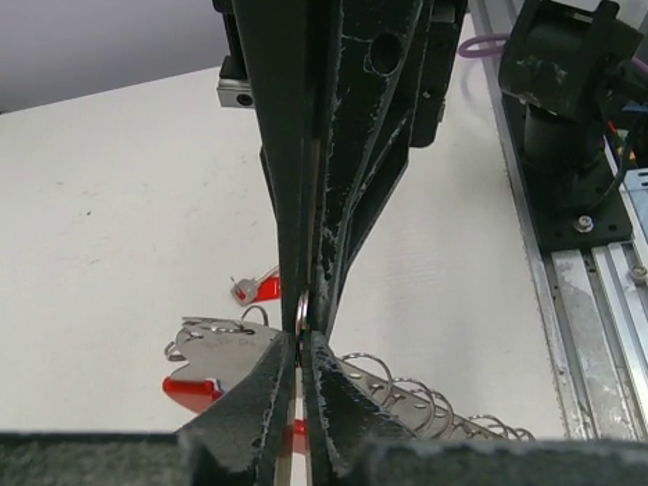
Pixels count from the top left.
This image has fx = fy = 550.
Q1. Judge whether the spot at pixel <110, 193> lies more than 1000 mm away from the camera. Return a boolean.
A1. False

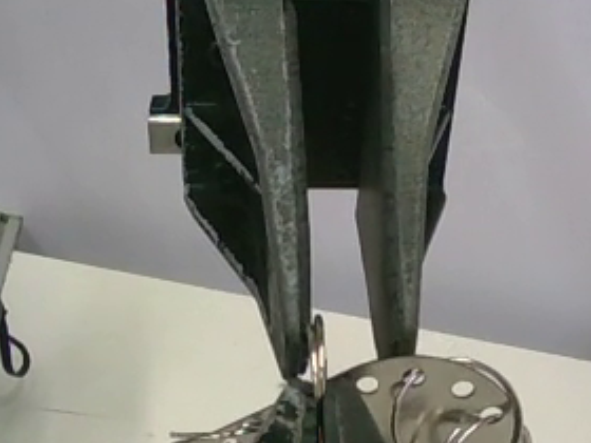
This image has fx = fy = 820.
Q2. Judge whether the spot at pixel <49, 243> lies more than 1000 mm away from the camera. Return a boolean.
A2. False

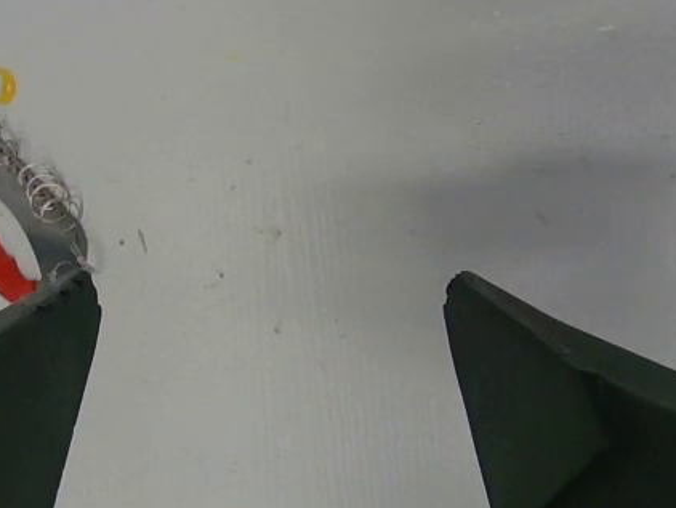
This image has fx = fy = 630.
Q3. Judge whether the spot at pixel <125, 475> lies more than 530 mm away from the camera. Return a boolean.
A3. False

